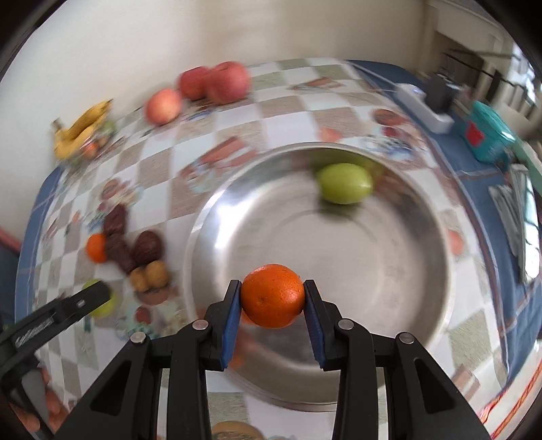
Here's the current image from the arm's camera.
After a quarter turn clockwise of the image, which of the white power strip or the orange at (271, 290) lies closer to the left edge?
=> the orange
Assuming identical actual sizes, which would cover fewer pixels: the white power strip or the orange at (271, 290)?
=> the white power strip
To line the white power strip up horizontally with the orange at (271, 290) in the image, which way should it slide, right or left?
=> left
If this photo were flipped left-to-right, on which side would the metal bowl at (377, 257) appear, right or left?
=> left
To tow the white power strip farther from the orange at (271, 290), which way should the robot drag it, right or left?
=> right
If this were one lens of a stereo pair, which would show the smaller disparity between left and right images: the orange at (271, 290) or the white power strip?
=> the white power strip
